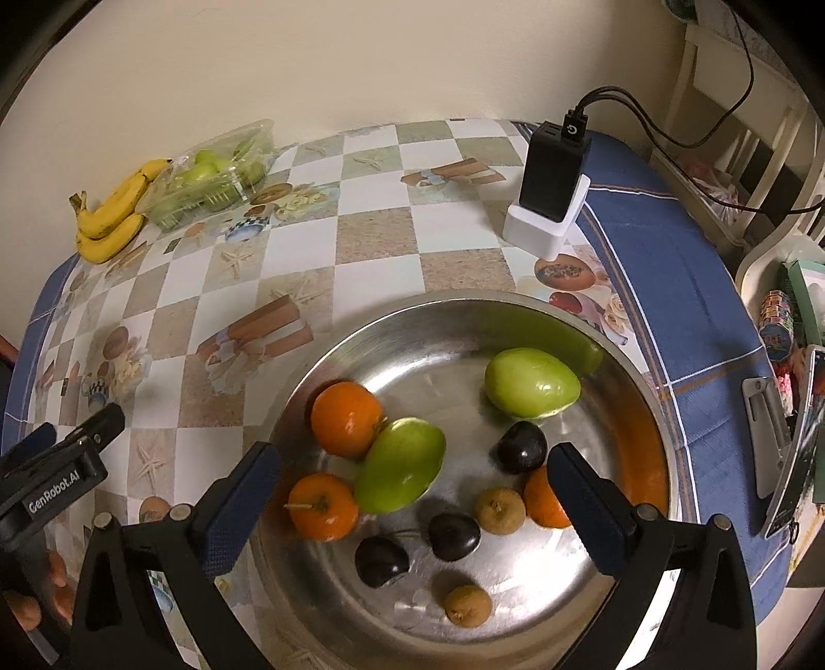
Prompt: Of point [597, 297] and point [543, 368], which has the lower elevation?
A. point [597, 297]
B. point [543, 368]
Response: A

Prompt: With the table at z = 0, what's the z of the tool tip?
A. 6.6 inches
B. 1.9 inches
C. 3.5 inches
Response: B

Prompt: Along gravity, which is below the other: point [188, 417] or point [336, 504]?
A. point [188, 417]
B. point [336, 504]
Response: A

